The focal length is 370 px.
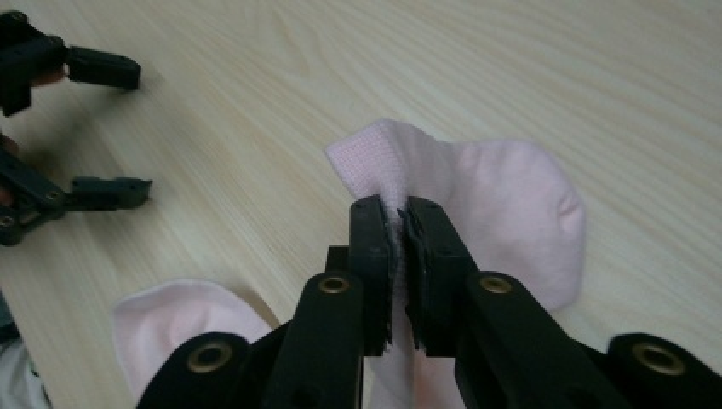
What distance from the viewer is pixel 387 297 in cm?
7.9

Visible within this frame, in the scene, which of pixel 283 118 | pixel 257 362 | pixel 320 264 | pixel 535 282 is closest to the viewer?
pixel 257 362

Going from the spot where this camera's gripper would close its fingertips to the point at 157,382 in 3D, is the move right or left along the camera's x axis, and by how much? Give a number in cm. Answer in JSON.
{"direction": "left", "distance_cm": 3.7}

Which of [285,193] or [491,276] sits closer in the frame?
[491,276]

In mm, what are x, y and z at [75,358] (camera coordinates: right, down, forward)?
(-163, 89, 211)

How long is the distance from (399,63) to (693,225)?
18.5 centimetres

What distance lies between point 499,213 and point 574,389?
0.518 feet

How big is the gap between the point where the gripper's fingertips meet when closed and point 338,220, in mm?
104

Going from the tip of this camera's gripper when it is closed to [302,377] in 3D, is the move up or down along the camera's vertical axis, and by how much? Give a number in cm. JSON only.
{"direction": "down", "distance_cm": 1.7}

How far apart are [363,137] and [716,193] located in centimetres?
19.4

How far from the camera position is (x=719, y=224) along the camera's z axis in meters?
0.18

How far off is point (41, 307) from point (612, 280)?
0.32 m

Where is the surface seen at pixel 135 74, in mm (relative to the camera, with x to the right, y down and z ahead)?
(-160, -93, 262)

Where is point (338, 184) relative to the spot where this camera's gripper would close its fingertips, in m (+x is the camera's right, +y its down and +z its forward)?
(-0.022, -0.018, 0.110)

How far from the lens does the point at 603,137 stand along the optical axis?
0.21m

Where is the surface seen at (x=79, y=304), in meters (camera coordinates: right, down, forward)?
(-0.170, 0.061, 0.222)

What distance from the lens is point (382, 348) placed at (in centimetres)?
8.1

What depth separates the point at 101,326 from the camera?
0.21 m

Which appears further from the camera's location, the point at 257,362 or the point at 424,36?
the point at 424,36

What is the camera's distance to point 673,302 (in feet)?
0.57

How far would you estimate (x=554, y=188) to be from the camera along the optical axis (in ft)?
0.64

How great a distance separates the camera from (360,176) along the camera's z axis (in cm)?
11.9

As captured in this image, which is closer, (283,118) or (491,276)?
(491,276)

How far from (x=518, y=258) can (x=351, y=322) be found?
152mm

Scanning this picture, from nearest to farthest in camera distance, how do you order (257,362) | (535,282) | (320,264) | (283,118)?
1. (257,362)
2. (535,282)
3. (320,264)
4. (283,118)

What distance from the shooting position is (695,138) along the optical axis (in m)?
0.20
